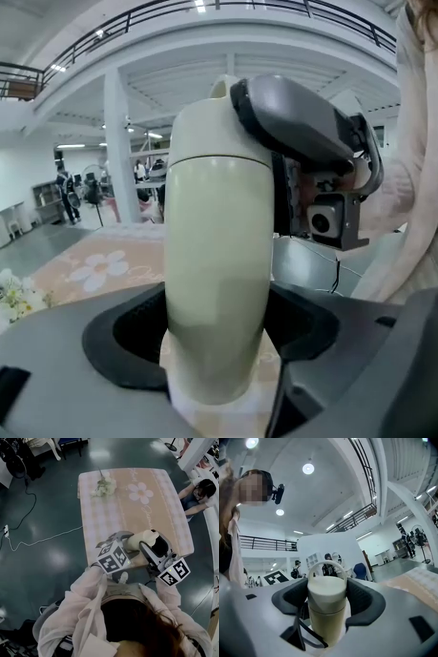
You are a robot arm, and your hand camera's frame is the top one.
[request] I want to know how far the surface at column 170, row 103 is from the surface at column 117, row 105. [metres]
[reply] 2.276 m.
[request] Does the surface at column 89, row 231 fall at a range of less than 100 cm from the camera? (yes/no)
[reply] No.
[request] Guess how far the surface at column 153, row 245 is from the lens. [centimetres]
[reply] 45.2 cm.
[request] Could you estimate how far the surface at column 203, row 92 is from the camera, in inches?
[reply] 100.7 in.
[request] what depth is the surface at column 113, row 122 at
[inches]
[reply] 53.5 in.
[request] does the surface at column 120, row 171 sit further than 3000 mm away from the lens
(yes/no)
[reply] No.
